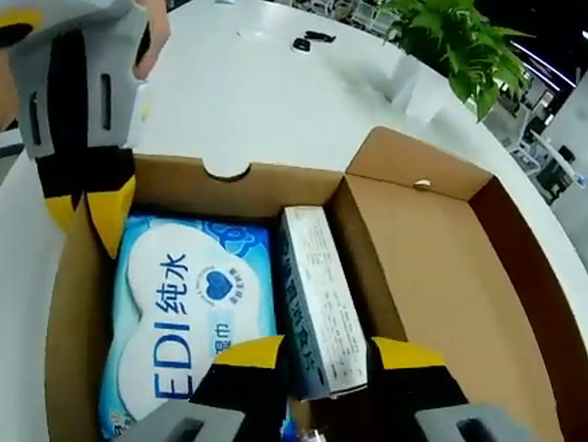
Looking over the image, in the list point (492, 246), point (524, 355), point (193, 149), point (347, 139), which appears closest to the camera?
point (524, 355)

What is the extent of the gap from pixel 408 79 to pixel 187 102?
452mm

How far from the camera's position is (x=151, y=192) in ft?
0.510

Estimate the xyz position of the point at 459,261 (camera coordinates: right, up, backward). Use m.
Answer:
(0.114, -0.029, -0.171)

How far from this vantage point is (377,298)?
0.139 metres

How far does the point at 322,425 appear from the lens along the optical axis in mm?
142

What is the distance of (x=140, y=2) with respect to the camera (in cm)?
8.2

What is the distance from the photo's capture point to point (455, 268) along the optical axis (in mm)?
164

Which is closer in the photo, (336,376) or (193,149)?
(336,376)

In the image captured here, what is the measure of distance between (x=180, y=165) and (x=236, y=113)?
0.241 m

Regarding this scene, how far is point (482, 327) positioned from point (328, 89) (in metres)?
0.500

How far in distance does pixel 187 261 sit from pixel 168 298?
0.079 ft

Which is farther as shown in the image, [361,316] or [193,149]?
[193,149]

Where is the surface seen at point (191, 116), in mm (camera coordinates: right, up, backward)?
(-133, 131, -326)

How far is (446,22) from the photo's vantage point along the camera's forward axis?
0.385m

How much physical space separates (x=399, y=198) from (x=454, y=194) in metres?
0.080

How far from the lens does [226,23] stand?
2.201ft

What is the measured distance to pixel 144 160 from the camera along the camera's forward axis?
13.9cm

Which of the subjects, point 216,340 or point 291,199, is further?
point 291,199

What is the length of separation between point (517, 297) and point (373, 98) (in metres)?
0.517

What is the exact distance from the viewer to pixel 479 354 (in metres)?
0.124

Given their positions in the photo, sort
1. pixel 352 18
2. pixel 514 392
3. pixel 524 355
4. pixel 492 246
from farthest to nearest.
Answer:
pixel 352 18 > pixel 492 246 > pixel 524 355 > pixel 514 392

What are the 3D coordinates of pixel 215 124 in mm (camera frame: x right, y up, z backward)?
(-100, 119, -330)
